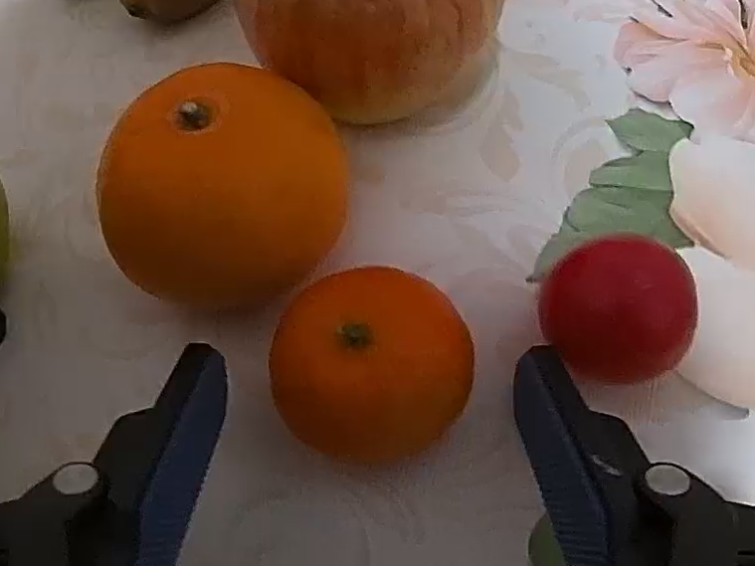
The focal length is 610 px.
the small orange at pixel (372, 354) camera distance (centimeters) ... 10
the small orange at pixel (372, 354) real width (centimeters) ... 4
